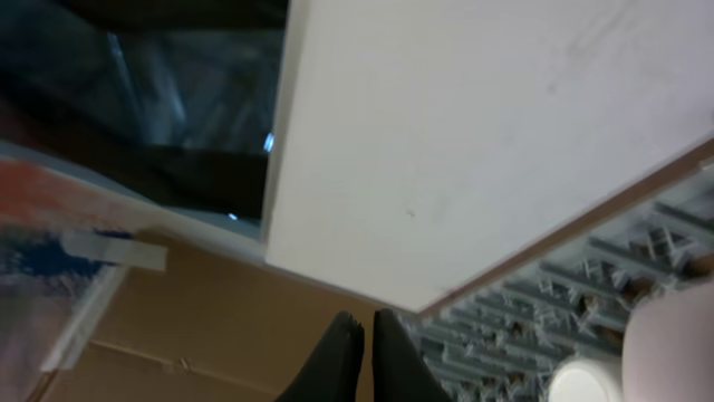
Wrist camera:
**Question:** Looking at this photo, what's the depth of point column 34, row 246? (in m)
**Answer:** 0.653m

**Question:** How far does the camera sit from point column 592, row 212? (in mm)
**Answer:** 394mm

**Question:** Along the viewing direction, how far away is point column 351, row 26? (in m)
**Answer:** 0.300m

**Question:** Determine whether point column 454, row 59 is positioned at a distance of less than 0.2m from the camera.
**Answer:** no

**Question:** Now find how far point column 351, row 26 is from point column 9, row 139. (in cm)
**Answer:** 84.8cm

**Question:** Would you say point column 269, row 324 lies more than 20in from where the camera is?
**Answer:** yes

